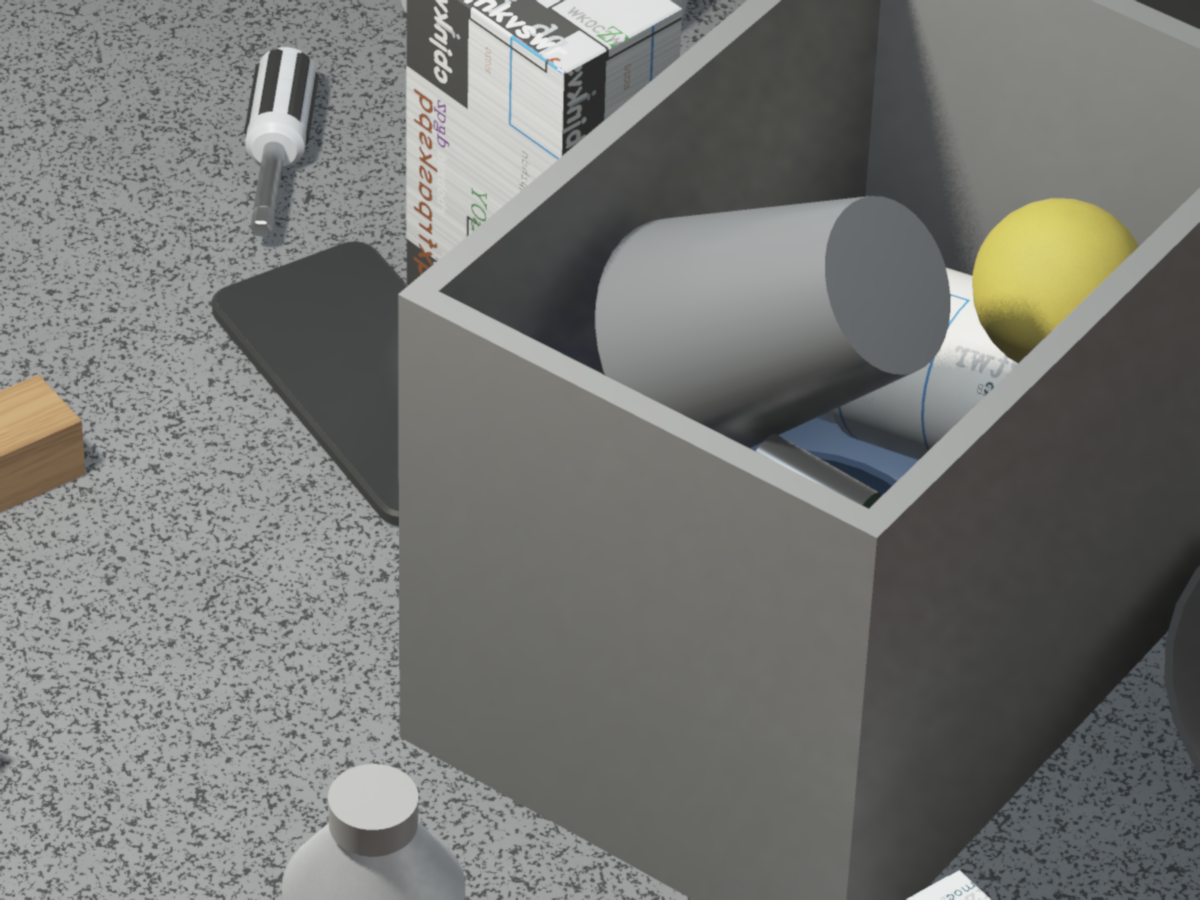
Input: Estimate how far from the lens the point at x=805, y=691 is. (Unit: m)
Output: 1.76 m.
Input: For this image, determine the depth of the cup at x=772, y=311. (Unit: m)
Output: 1.79 m.
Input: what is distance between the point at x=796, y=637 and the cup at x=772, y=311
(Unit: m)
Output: 0.12 m.
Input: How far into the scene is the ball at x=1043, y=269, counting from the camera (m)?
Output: 1.86 m.
